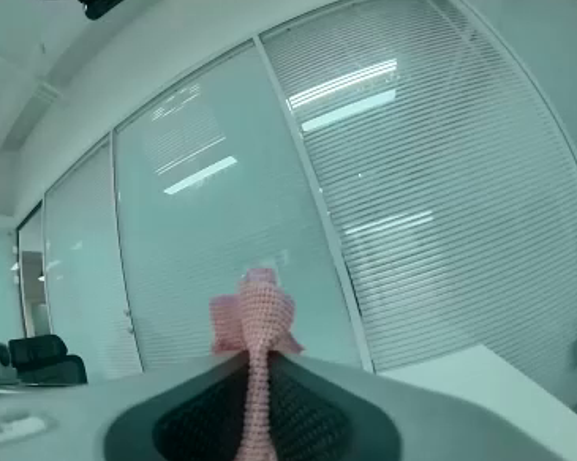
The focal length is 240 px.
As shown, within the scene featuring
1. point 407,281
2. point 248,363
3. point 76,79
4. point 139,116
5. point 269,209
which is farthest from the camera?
point 76,79

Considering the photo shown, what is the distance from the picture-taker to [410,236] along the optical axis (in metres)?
0.822

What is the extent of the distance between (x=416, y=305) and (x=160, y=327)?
1.139 meters

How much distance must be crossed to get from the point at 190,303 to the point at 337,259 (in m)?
0.685

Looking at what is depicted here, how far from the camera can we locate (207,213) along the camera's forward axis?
105.7 cm

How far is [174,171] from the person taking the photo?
3.795ft

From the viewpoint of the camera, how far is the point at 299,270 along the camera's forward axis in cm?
90.9

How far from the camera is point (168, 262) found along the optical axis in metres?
1.078

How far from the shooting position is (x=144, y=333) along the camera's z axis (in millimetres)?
1059

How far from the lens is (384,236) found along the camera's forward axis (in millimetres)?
846

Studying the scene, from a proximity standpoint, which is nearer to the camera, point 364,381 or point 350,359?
point 364,381

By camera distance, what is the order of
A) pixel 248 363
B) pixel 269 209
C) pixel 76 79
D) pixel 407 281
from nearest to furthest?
pixel 248 363
pixel 407 281
pixel 269 209
pixel 76 79

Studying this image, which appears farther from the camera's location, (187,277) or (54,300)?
(54,300)

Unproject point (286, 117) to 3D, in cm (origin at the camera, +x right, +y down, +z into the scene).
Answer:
(0.0, -51.4, 102.2)

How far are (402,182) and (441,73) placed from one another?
57.8 cm

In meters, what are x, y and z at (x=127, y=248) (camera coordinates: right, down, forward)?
(-0.914, 0.107, 1.171)

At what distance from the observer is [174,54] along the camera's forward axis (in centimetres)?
132.2

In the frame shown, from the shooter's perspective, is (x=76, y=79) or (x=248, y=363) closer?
(x=248, y=363)

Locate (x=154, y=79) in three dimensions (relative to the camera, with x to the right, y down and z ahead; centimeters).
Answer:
(-91.3, -106.4, 133.0)

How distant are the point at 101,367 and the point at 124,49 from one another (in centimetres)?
262.5

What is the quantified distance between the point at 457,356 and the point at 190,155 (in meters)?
1.416

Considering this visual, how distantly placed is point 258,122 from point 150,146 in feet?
2.320

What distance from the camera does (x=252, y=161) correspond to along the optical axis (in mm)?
1039
